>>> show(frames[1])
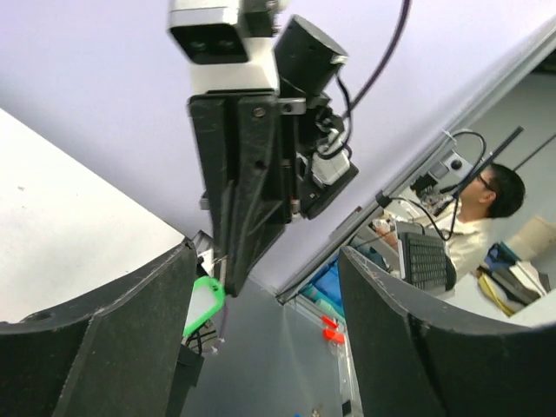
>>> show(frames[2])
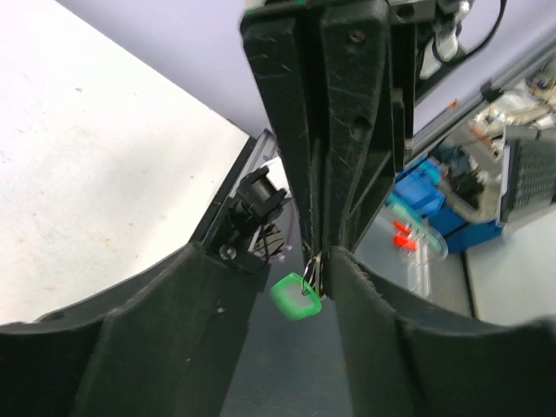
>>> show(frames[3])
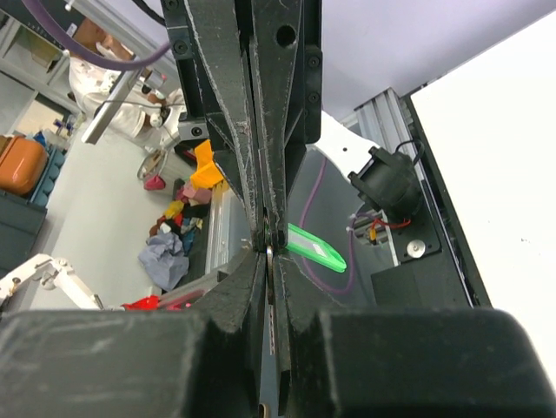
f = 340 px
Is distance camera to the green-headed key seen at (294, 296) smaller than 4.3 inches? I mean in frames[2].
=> No
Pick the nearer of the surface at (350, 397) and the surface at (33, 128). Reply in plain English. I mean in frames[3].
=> Going with the surface at (350, 397).
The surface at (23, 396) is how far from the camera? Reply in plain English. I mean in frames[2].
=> Around 2.0 inches.
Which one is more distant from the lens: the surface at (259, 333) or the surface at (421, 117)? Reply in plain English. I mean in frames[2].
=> The more distant is the surface at (421, 117).
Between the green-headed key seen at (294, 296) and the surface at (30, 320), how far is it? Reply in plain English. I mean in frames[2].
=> I get 16.2 inches.
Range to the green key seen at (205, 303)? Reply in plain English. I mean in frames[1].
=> Its depth is about 7.7 inches.
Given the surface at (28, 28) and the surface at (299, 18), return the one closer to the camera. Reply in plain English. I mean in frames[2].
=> The surface at (299, 18) is closer.
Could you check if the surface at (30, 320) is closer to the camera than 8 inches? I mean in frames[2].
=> No
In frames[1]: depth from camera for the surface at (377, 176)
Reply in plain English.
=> Depth: 31.9 inches.
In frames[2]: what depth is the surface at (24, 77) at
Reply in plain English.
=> Roughly 22.7 inches from the viewpoint.
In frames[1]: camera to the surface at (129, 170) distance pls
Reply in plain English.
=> Looks like 34.4 inches.
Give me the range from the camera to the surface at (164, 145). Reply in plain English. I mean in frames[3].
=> 56.1 inches from the camera.
